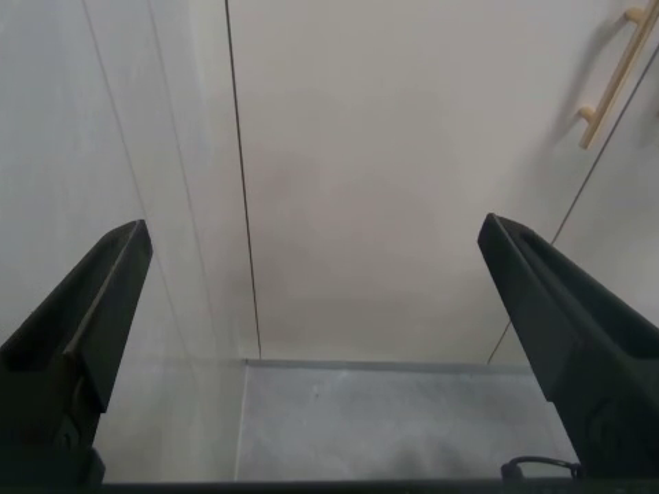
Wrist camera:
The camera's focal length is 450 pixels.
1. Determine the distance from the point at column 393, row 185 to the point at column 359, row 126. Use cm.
About 8.0 cm
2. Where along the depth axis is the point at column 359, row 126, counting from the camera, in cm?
About 41.1 cm
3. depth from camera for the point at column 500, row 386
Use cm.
About 79.8 cm
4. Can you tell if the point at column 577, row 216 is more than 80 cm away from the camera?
No
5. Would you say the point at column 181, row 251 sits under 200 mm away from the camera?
No
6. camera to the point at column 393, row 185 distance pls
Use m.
About 0.464 m
